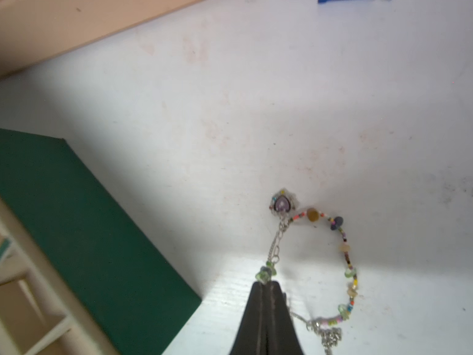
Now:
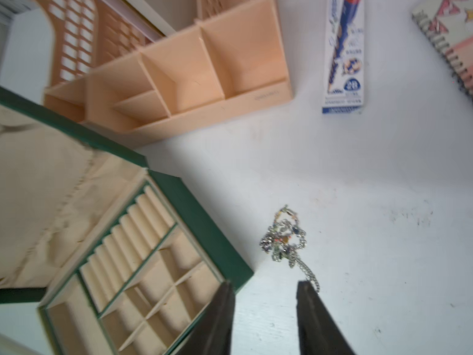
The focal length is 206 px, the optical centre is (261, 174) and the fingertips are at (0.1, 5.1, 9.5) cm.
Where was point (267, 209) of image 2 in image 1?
[221, 189]
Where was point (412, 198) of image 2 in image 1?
out of view
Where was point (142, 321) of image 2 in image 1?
out of view
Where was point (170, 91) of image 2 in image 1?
out of view
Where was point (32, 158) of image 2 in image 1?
out of view
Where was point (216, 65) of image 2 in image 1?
out of view
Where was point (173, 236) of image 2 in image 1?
[12, 259]
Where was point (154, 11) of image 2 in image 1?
out of view
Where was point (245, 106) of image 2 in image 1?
out of view
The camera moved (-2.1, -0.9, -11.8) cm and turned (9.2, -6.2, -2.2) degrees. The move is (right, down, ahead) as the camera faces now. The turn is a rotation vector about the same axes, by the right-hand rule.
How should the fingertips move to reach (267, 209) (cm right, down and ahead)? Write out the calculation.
Match in image 1: (221, 189)
Lens distortion: small
Corrected for the turn = (221, 189) rotated by (-9.2, 6.2, 2.2) degrees = (242, 221)
Shift in x = 242 - 267 = -25 px
Pixels from centre = 242 - 261 = -19 px
Depth = (focal length × move right - pixels from centre × move ahead) / shift = (206 × (-2.1) - (-19) × (-11.8)) / (-25) = (-432.6 - 224.2) / (-25) = -656.8 / (-25) = 26.3 cm
Right of the camera ≈ 0.7 cm
Down from the camera ≈ 4.1 cm
From the fingertips = (right, down, depth) - fingertips = (0.7, 4.1, 26.3) - (0.1, 5.1, 9.5) = (0.6, -1.0, 16.8) cm
Between the fingers? no
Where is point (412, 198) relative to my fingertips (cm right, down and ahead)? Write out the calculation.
Match in image 1: out of view, so can't triangulate
Estimated depth ≈ 22.3 cm
Right of the camera ≈ 16.3 cm
Down from the camera ≈ 2.4 cm
From the fingertips = (right, down, depth) - fingertips = (16.3, 2.4, 22.3) - (0.1, 5.1, 9.5) = (16.2, -2.7, 12.8) cm
Between the fingers? no
